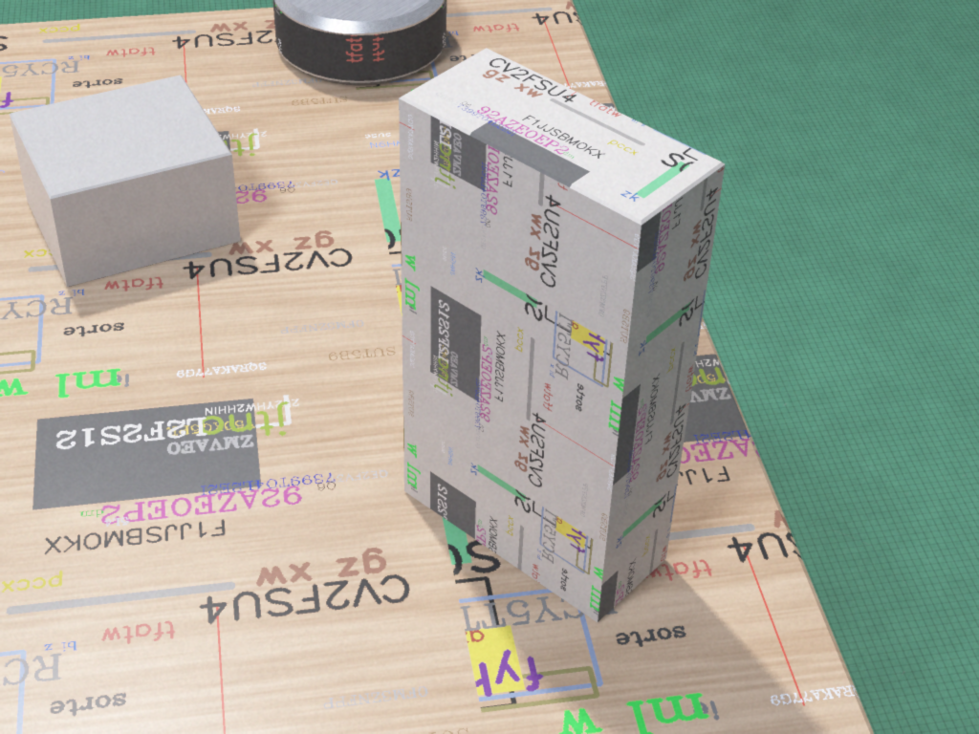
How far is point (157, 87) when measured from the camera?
695mm

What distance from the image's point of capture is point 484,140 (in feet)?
1.499

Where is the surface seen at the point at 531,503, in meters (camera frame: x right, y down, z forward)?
(0.014, 0.045, 0.532)

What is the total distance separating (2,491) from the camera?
58.0cm

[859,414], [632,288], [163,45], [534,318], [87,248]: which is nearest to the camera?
[632,288]

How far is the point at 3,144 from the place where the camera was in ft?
2.428

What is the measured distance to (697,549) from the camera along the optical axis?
1.864 ft

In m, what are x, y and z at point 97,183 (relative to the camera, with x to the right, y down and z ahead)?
(-0.155, -0.073, 0.642)

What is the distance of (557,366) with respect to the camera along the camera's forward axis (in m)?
0.486

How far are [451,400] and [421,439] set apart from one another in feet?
0.100

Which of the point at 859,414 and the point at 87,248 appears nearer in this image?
the point at 87,248

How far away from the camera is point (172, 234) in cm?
67.2

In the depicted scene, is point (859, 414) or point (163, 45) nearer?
point (163, 45)

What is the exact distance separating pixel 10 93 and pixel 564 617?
1.322 feet

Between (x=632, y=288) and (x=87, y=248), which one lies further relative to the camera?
(x=87, y=248)

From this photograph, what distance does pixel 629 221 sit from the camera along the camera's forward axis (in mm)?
433

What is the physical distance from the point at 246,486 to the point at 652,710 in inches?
6.66

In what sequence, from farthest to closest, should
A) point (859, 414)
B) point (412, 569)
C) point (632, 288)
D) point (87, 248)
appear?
1. point (859, 414)
2. point (87, 248)
3. point (412, 569)
4. point (632, 288)

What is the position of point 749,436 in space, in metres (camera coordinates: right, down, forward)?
(0.098, 0.026, 0.611)

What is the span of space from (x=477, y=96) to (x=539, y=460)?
0.119 metres

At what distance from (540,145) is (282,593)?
18.7 cm

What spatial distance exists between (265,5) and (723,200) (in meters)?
0.839

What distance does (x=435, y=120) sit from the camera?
46.7cm
